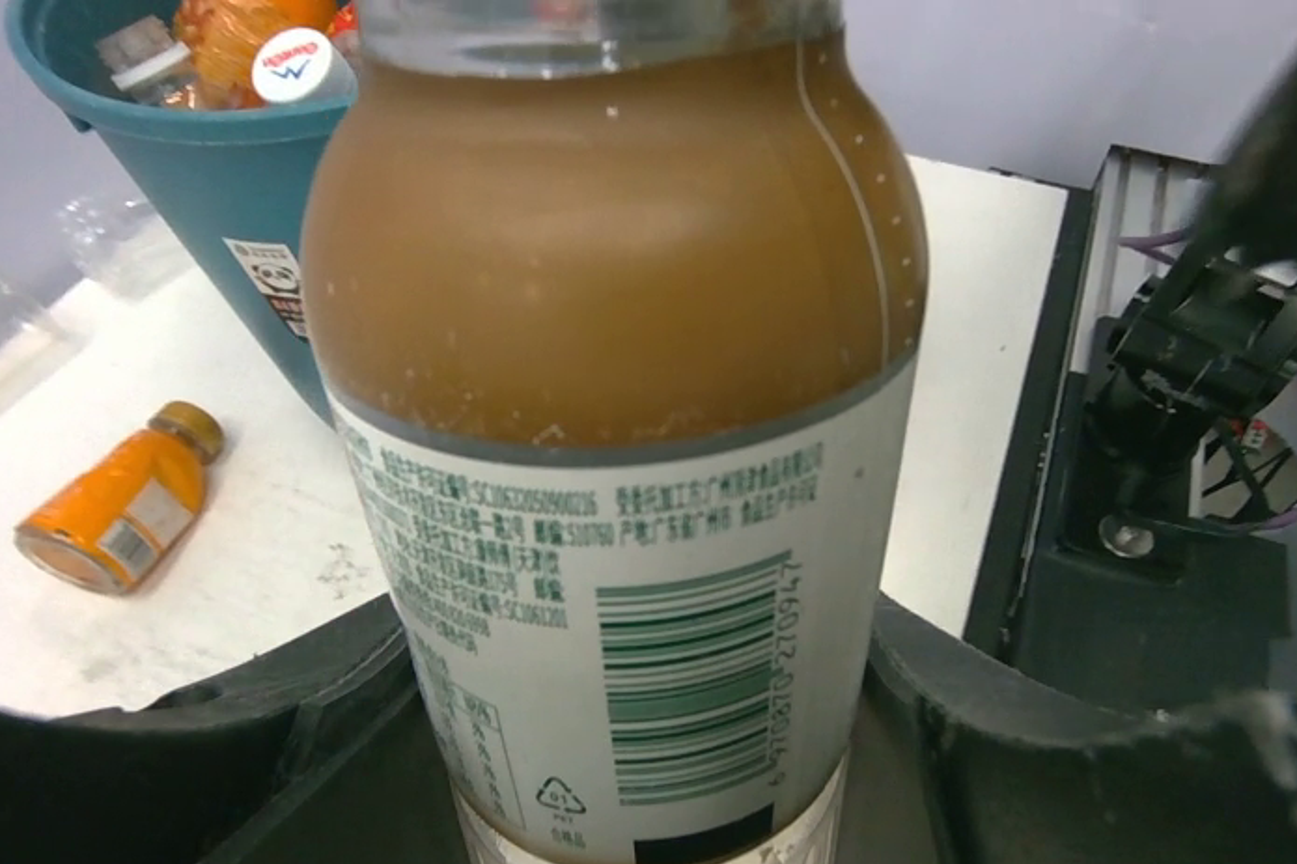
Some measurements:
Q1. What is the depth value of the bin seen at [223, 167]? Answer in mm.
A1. 294 mm

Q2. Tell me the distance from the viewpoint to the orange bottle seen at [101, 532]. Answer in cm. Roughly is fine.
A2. 44 cm

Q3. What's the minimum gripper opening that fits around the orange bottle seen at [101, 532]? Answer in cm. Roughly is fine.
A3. 6 cm

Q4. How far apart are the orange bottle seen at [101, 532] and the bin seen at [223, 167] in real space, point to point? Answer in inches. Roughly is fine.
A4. 10 in

